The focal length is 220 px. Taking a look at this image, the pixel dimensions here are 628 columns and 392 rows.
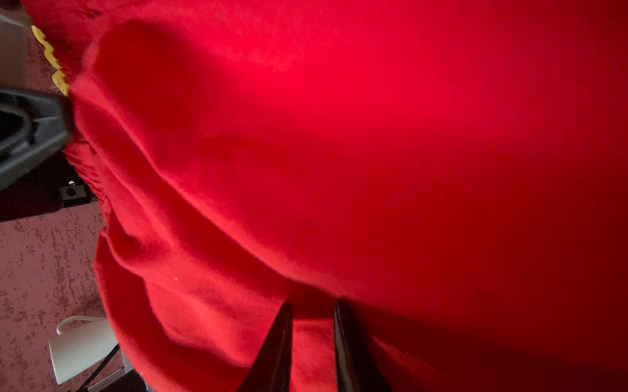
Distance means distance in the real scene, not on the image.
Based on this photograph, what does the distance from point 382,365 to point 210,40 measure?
12.3cm

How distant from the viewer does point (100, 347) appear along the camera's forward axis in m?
0.461

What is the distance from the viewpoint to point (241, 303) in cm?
10.4

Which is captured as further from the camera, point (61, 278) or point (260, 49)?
point (61, 278)

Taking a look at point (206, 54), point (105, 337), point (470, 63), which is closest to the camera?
point (470, 63)

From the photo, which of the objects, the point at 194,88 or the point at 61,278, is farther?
the point at 61,278

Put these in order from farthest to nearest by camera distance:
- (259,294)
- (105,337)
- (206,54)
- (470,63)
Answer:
(105,337), (259,294), (206,54), (470,63)

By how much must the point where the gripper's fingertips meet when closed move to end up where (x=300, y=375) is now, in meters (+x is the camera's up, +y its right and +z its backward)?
(-0.031, -0.004, -0.010)

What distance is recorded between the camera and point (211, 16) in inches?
2.75

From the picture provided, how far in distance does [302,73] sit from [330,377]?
0.117m

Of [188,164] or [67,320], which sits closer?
[188,164]

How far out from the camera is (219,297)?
108mm

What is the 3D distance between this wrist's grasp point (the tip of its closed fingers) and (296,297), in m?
0.009

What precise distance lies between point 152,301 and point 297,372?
3.72 inches

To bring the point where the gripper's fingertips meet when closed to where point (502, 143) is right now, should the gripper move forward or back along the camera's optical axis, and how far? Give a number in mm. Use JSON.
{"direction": "back", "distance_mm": 35}

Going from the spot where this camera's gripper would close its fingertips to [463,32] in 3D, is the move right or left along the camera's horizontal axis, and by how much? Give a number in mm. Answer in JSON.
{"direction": "right", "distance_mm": 38}

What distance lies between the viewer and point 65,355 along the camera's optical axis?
0.423m

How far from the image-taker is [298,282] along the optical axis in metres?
0.093

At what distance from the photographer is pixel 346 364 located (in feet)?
0.214

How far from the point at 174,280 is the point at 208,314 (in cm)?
2.4

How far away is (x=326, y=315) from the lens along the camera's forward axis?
90 millimetres

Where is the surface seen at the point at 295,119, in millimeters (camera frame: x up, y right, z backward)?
(22, -5, -72)

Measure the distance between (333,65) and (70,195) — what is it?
0.190m

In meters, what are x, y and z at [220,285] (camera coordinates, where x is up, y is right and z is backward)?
(-0.042, -0.042, -0.103)

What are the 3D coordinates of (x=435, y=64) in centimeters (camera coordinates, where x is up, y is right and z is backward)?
(3.0, 3.2, -5.7)

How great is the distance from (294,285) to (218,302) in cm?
4.4

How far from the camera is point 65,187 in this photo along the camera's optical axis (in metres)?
0.144
